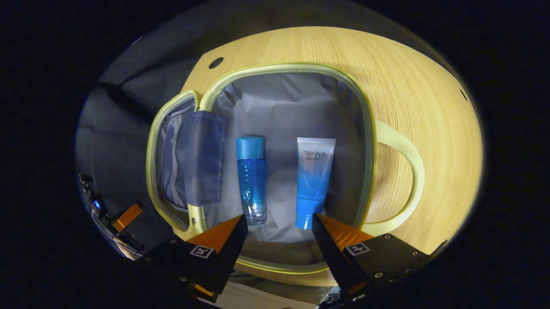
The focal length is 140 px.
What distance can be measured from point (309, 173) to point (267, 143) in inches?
3.17

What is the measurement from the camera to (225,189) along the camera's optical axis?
212 mm

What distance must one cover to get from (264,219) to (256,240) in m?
0.050

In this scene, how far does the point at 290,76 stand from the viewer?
147 millimetres

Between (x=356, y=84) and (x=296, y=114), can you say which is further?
(x=296, y=114)

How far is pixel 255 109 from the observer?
8.37 inches

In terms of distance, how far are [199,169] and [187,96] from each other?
0.179 metres

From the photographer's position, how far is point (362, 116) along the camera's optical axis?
4.53 inches

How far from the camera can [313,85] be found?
0.146 meters

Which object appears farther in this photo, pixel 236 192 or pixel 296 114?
pixel 236 192

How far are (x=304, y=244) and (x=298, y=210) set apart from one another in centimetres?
7.7

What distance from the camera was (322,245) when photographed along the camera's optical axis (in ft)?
0.324

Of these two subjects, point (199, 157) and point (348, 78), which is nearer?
point (348, 78)

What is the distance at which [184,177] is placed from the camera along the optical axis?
0.750 feet

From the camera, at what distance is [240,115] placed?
0.222 m

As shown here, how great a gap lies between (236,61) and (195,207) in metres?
0.373

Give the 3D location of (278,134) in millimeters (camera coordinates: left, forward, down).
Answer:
(-5, 195, -39)

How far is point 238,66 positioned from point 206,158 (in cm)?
25.9

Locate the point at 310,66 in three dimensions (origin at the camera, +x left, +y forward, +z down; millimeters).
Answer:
(-40, 122, -120)

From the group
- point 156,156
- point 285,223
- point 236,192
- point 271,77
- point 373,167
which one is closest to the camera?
point 373,167

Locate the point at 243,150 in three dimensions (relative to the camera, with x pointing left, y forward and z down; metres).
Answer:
(0.043, 0.185, -0.012)

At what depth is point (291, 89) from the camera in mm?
167

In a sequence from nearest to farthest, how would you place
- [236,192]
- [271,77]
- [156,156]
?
[271,77]
[236,192]
[156,156]
